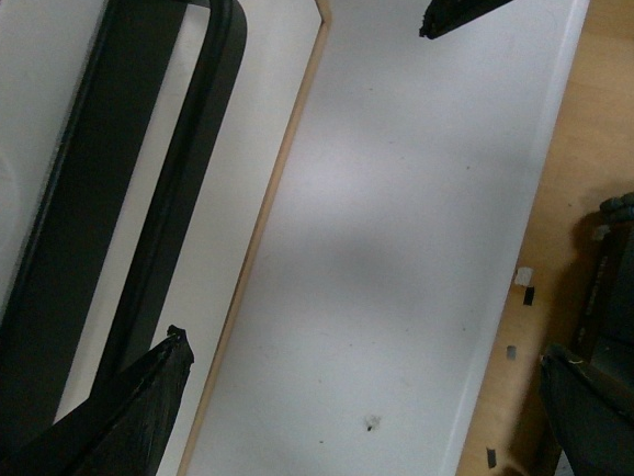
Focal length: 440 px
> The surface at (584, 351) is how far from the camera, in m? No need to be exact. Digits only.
0.79
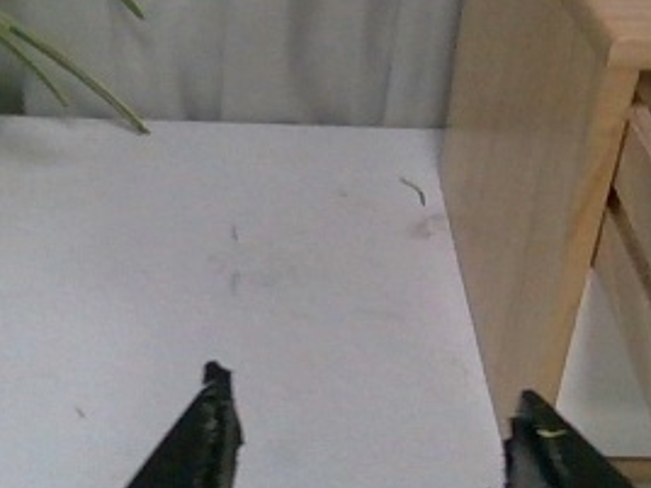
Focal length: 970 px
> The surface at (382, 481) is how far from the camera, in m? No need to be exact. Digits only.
0.44
